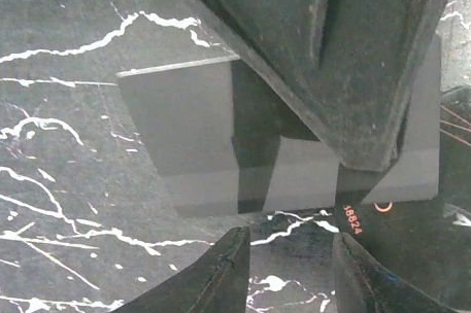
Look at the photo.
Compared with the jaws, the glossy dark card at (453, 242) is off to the right.
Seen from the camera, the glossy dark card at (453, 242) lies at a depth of 5.7 inches.
